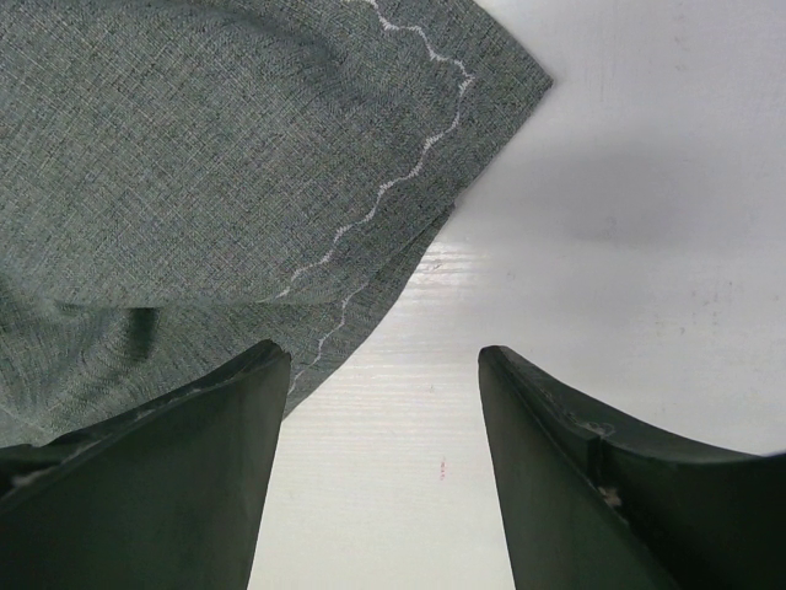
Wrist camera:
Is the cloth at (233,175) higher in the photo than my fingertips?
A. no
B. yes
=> B
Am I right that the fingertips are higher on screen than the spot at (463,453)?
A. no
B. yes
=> B
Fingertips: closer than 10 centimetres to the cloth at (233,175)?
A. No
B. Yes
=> B
